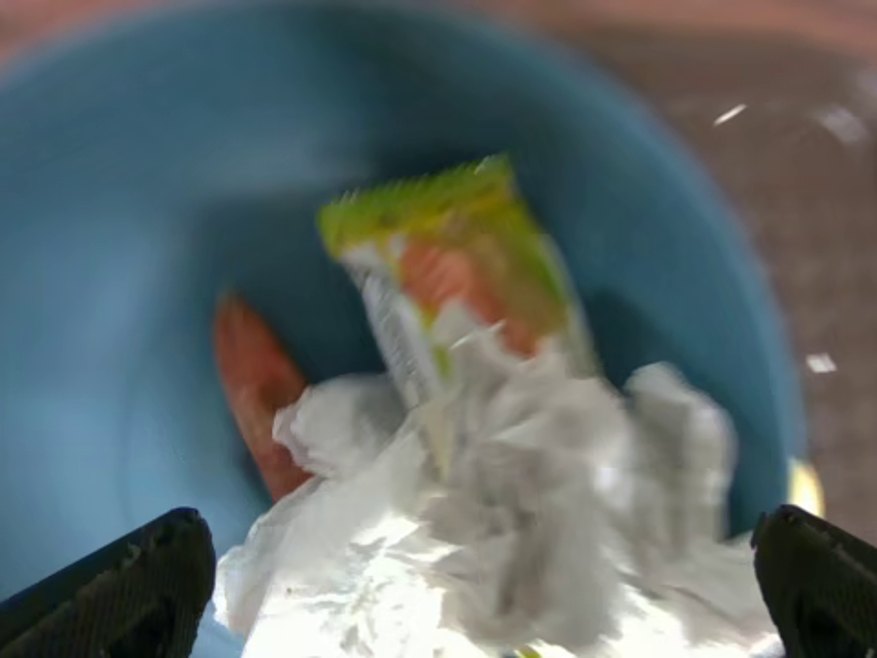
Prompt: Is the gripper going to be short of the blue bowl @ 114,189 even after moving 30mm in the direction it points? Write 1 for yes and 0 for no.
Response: 1

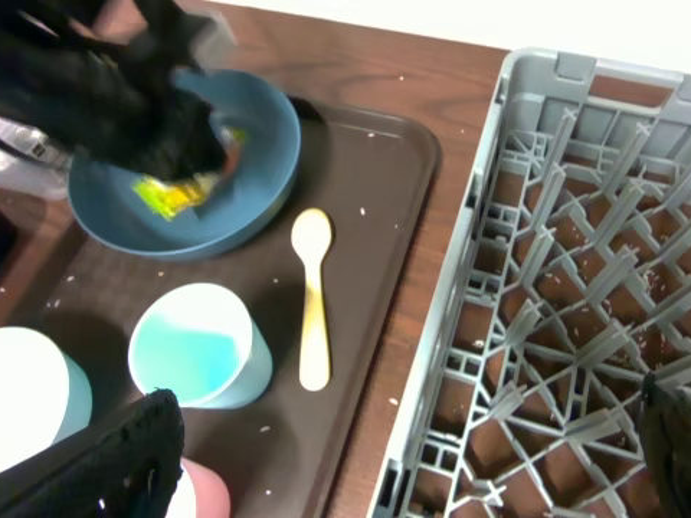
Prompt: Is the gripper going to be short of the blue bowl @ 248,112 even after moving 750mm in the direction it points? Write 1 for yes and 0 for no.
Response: 0

